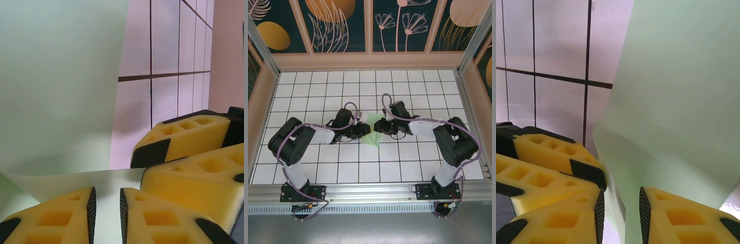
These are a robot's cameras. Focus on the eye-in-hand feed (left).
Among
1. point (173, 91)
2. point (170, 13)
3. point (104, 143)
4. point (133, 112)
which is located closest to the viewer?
point (104, 143)

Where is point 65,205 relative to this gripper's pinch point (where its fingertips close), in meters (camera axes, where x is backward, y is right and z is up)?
(0.022, -0.014, 0.004)

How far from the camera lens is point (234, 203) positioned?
7.7cm

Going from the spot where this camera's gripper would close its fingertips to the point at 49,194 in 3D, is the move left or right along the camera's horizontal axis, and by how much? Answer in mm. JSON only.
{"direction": "left", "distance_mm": 32}

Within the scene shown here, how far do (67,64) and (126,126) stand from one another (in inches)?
3.21

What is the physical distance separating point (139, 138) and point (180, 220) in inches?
5.32

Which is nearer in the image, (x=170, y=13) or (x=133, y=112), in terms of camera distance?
(x=133, y=112)

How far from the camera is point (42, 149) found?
0.10 metres

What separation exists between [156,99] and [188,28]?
0.17 m

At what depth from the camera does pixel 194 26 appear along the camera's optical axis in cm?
35.4

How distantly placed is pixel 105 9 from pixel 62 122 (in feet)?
0.27

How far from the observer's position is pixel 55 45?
10.1 centimetres

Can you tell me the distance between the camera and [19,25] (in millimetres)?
84

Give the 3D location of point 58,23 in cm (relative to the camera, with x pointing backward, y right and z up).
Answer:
(-10.2, -3.3, 5.1)

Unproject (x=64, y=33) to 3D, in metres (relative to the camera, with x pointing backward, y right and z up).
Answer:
(-0.106, -0.031, 0.048)

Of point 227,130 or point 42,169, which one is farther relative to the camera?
point 227,130

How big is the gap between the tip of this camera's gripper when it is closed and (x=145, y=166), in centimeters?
3.3

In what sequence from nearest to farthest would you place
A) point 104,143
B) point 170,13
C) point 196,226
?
point 196,226 < point 104,143 < point 170,13

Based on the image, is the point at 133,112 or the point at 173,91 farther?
the point at 173,91

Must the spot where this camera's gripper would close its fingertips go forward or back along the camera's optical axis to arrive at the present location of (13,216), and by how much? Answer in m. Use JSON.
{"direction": "back", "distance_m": 0.031}

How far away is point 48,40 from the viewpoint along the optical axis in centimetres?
9.8

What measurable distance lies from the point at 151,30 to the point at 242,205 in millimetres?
176

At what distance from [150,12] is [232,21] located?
46.8 cm

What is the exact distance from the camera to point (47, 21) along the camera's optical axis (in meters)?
0.10

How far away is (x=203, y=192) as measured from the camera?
0.08m

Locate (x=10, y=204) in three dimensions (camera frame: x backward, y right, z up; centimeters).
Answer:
(-8.7, -5.0, -3.8)

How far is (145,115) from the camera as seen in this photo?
206mm
